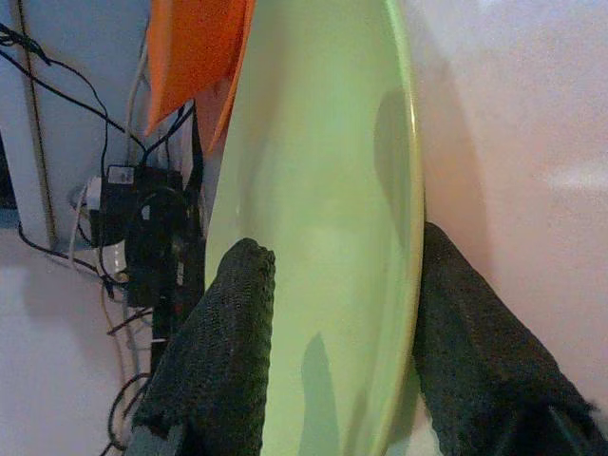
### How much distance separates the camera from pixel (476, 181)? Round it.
9 cm

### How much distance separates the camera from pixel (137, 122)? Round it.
56 cm

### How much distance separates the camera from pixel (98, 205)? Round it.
55 cm

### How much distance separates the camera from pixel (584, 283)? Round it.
7 cm

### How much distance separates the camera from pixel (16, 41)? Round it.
40 cm

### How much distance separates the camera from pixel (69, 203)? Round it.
65 cm

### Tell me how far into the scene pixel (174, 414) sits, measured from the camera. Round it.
6 cm

